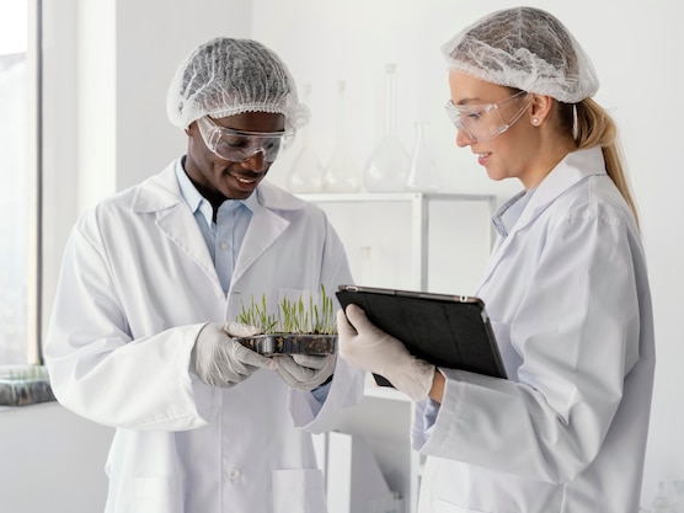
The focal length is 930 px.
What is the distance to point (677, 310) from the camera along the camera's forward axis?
2052 millimetres

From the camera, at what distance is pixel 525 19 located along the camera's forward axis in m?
1.31

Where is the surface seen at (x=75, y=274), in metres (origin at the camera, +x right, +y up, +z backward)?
(-0.47, -0.03, -1.64)

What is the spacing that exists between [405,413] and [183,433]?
1118 mm

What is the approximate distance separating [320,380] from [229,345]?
0.72 feet

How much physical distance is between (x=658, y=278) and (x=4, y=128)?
1.77 m

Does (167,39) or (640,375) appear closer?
(640,375)

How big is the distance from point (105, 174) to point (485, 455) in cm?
184

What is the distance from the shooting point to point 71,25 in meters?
2.71

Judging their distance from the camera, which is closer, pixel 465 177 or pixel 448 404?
pixel 448 404

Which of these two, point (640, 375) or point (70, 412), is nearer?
point (640, 375)

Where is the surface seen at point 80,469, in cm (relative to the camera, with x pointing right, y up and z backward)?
(-72, -59, -255)

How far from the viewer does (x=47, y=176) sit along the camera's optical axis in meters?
2.69

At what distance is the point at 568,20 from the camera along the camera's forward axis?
224cm

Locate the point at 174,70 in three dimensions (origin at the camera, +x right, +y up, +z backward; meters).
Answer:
(-0.50, 0.55, -2.76)

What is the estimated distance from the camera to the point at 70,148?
8.94ft

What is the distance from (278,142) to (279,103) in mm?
70

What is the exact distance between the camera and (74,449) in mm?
2544

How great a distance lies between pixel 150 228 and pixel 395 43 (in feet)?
3.90

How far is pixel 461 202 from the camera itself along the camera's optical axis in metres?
2.48

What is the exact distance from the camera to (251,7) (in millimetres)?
3002
